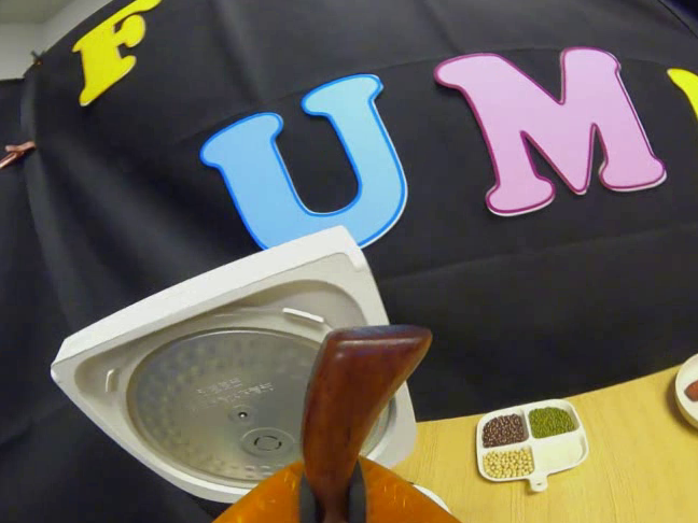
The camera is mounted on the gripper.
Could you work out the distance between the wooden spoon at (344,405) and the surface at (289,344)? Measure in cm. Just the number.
11.7
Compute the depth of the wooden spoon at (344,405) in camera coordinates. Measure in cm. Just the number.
8.9
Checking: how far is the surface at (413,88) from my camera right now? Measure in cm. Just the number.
48.2
